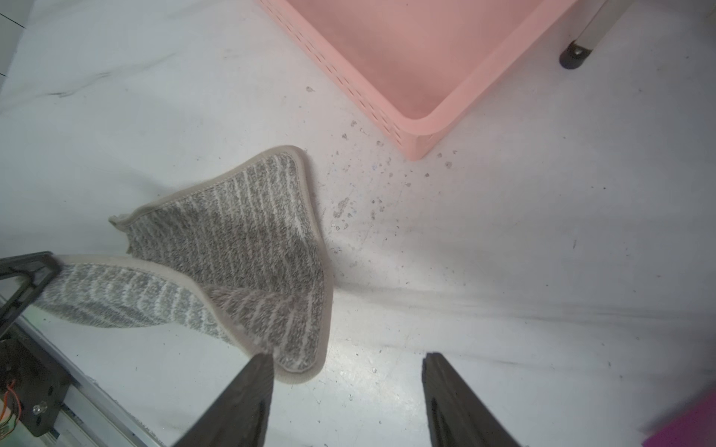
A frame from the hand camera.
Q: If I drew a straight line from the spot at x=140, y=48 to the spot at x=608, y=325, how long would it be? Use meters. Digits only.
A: 0.525
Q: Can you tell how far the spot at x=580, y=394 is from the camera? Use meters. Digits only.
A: 0.173
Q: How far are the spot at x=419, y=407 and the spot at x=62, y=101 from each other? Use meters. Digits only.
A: 0.536
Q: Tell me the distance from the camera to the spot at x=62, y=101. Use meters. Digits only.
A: 0.329
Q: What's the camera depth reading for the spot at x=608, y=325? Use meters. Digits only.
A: 0.172
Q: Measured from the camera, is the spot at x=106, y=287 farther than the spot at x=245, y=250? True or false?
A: False
